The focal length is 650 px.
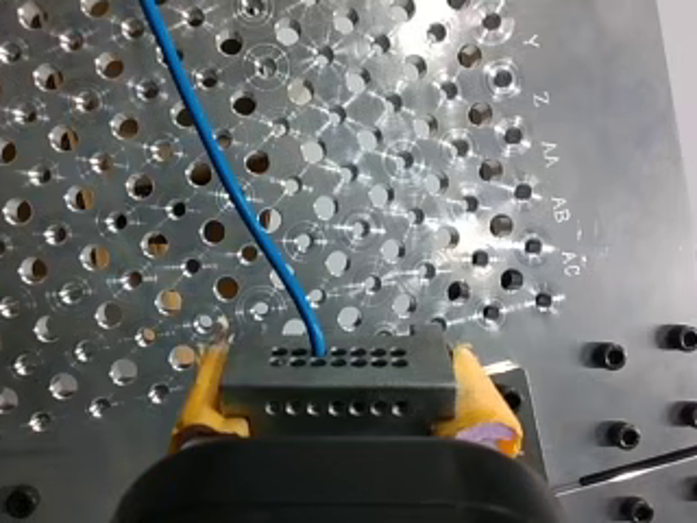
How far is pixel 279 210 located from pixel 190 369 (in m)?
0.063

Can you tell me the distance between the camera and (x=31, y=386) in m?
0.217

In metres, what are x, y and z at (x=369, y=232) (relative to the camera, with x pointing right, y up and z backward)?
(0.007, 0.010, -0.231)

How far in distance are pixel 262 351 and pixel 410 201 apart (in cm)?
12.4

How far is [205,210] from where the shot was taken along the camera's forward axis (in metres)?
0.222

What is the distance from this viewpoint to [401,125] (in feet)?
0.757

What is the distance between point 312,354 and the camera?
0.120 m

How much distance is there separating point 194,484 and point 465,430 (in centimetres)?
4.9

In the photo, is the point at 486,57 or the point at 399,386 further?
the point at 486,57

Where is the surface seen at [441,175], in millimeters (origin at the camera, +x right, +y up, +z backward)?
(33, 30, -233)

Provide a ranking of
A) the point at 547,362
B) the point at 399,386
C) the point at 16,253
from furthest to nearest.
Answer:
the point at 547,362 → the point at 16,253 → the point at 399,386

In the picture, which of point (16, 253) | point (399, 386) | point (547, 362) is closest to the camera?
point (399, 386)

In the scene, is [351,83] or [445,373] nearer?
[445,373]

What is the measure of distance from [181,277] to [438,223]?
9.2 centimetres

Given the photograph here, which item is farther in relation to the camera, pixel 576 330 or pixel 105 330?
pixel 576 330

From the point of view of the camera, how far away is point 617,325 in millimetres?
246

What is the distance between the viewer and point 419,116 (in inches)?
9.11

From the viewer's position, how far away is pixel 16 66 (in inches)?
8.35

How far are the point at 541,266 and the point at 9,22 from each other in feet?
0.649

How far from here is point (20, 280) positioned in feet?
0.706

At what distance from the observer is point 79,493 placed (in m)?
0.220

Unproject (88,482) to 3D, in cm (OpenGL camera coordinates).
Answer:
(-8.9, -7.6, -22.1)

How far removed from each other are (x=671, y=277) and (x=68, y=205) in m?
0.216
